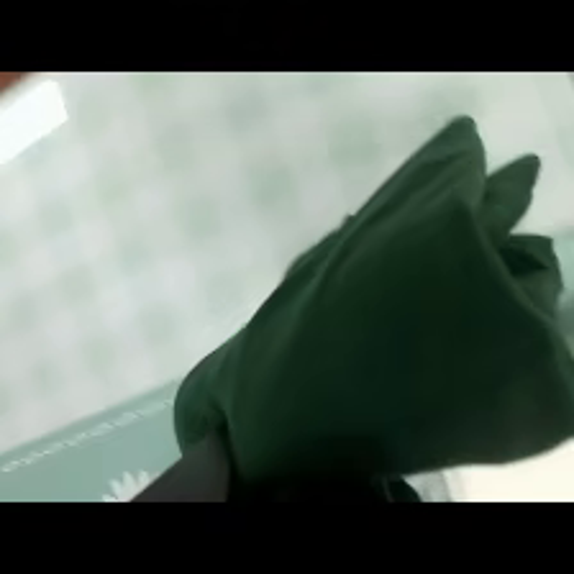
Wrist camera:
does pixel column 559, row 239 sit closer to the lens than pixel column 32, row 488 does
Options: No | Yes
Yes
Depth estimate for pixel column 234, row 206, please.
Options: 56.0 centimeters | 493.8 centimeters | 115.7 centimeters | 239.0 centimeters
56.0 centimeters
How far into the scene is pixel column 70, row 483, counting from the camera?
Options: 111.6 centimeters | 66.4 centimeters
66.4 centimeters
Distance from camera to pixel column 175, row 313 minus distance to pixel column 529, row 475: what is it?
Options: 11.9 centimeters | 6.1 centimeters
11.9 centimeters
